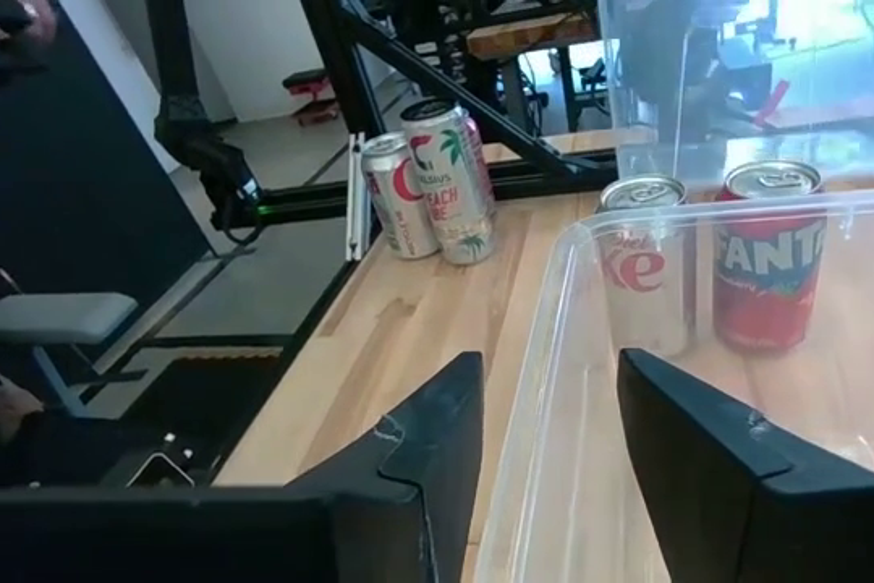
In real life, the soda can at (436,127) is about 16.0 cm long.
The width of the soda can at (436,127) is 5.6 cm.
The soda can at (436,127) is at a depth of 45.6 cm.
